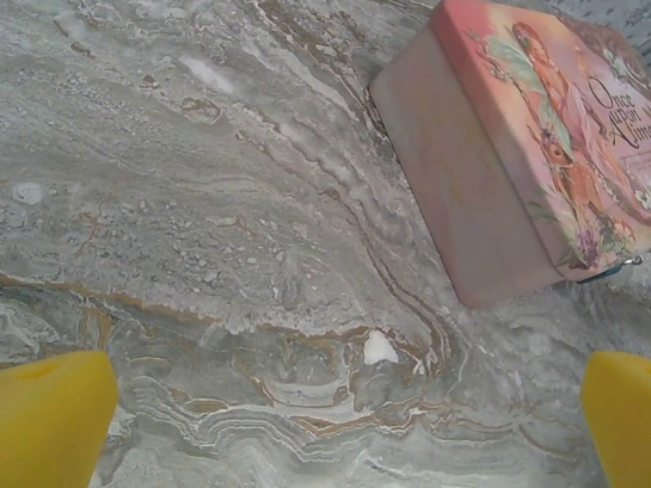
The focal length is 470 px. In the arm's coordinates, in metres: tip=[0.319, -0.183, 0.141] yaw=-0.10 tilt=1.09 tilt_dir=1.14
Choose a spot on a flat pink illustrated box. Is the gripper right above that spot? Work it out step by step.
Flat pink illustrated box: pixel (550, 143)
Spot straight below the gripper: (182, 431)
Error right in the image ~ 0.152 m
Error up in the image ~ 0.144 m
Image right, in the arm's axes = (cos(yaw), sin(yaw)) = (cos(-0.10), sin(-0.10)) = (0.995, -0.100)
Image up, in the arm's axes = (-sin(yaw), cos(yaw)) = (0.100, 0.995)
Move = error right * image right + error up * image up = 0.152 * (0.995, -0.100) + 0.144 * (0.100, 0.995) = (0.166, 0.128) m
Target = tip + move = (0.319, -0.183) + (0.166, 0.128) = (0.485, -0.055) m
Length of the move = sqrt(0.166**2 + 0.128**2) = 0.210 m
Lined up (within 0.02 m)? 0.210 >= 0.02, so no
